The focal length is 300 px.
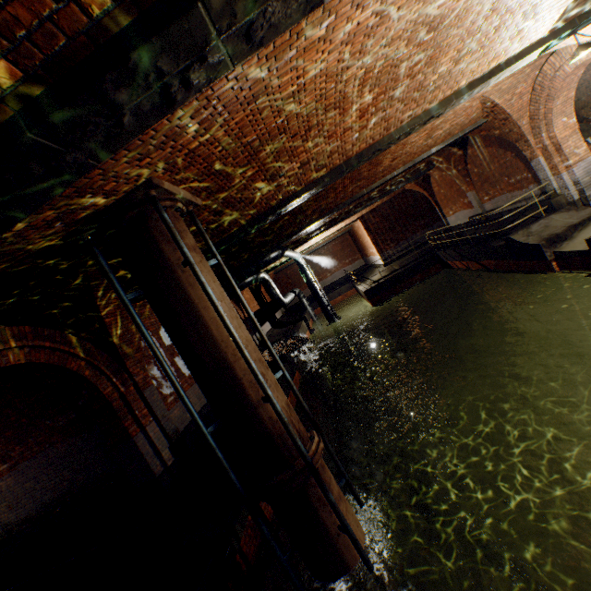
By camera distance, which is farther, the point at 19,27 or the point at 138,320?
the point at 138,320

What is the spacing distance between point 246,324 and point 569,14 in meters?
15.6

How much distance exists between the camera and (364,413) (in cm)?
1533

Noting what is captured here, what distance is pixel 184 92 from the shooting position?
6.88 feet

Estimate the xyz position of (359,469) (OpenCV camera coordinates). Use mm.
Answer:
(2459, 6668, 11320)

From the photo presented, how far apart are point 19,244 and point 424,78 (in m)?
6.42

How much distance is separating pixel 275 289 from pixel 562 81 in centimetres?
1332

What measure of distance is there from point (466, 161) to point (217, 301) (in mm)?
15913

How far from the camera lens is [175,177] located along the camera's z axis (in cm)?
399

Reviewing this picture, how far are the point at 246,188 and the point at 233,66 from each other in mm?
3435

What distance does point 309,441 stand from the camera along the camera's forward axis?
14.6 feet

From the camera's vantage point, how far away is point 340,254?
102 feet

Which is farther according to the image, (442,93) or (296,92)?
(442,93)

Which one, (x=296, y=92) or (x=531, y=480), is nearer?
(x=296, y=92)

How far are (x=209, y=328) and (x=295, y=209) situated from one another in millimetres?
6519

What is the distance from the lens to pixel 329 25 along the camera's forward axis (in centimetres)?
268

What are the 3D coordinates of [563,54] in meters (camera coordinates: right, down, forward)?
(7.31, -6.58, 8.05)

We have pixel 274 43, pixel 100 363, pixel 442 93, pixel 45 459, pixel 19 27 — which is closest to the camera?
pixel 19 27

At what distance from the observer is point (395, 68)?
175 inches

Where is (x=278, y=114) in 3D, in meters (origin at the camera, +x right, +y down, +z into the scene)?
(-0.23, -2.40, 3.91)

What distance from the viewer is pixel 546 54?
331 inches

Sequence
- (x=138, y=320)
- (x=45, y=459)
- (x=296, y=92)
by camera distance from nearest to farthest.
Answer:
(x=296, y=92) → (x=138, y=320) → (x=45, y=459)

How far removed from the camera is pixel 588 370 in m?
9.73
